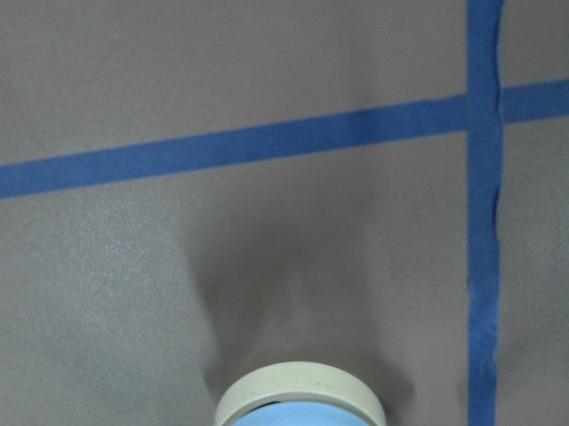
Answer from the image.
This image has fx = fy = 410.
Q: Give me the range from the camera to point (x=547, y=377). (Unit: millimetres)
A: 160 millimetres
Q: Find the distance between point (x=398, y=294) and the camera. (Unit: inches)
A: 5.8 inches
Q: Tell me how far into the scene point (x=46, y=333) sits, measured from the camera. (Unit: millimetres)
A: 157 millimetres
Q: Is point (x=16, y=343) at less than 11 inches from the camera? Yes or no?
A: yes
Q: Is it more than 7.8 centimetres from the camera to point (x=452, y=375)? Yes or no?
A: yes
